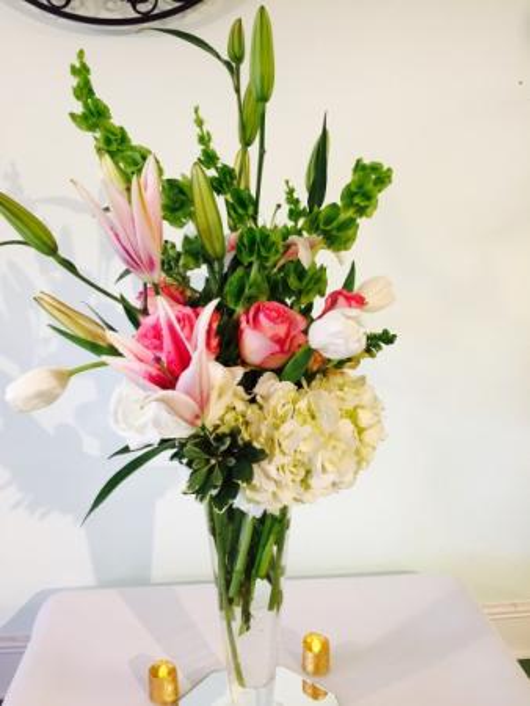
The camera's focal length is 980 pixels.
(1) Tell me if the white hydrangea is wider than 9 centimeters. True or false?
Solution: true
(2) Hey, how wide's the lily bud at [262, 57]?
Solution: 2.3 centimeters
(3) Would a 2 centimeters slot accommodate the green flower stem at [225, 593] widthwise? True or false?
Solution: true
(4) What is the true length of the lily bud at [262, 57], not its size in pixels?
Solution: 10.2 centimeters
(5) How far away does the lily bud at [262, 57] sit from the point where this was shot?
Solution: 102.9 centimeters
